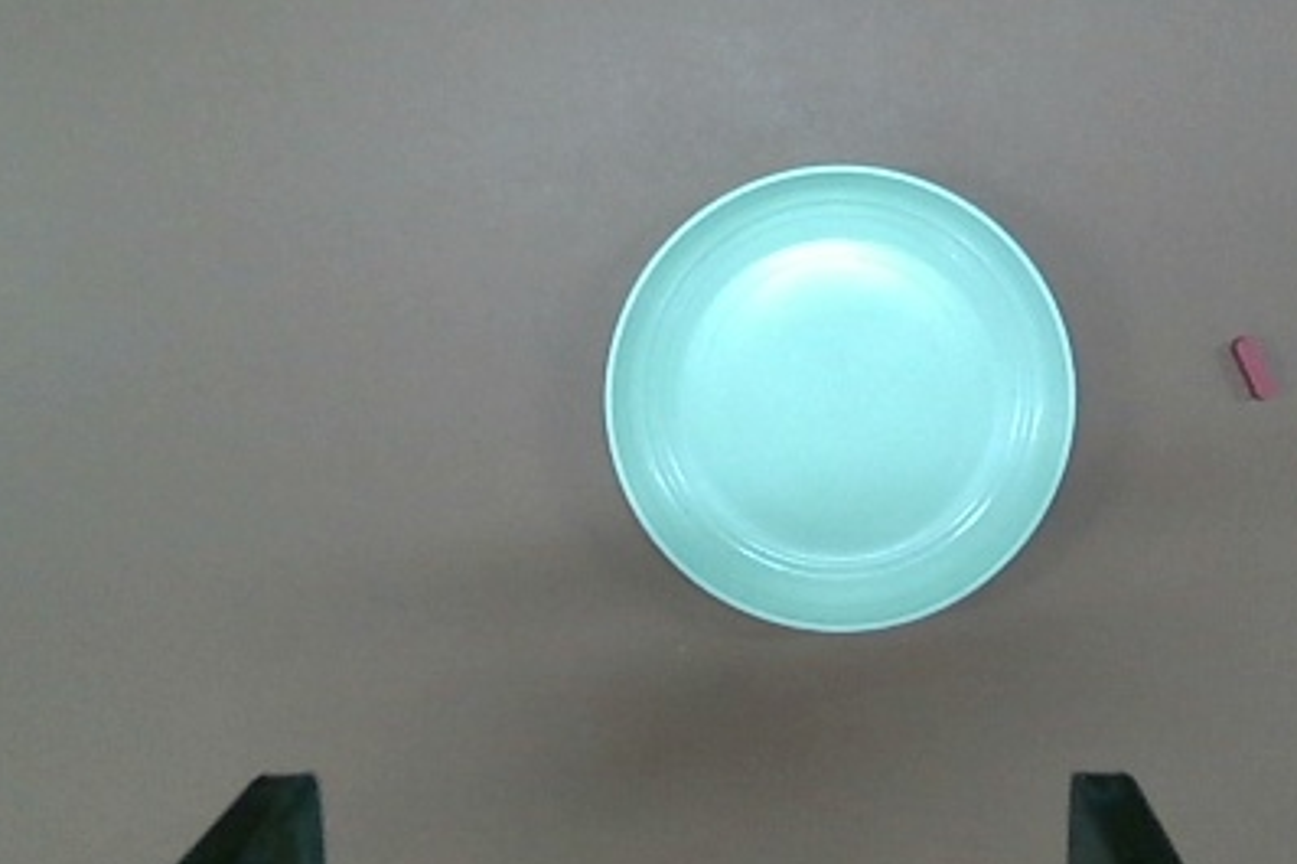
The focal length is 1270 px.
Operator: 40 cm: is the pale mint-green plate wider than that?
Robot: No
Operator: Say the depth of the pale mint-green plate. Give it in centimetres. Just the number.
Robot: 55.1
